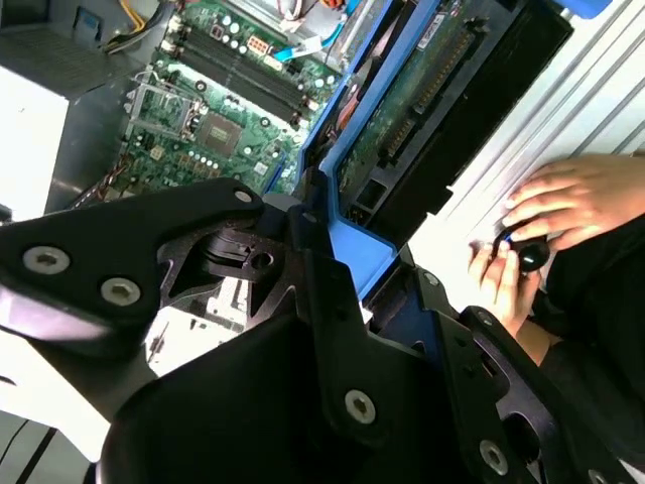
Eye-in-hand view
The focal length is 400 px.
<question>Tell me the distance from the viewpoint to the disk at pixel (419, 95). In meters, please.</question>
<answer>Approx. 0.121 m</answer>
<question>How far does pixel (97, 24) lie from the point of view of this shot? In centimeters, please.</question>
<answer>Approx. 39.1 cm</answer>
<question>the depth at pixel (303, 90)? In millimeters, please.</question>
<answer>Approx. 412 mm</answer>
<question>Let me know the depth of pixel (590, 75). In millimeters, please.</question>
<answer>Approx. 424 mm</answer>
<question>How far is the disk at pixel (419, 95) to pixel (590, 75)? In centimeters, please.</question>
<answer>Approx. 42.0 cm</answer>
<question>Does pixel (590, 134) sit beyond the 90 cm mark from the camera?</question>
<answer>No</answer>
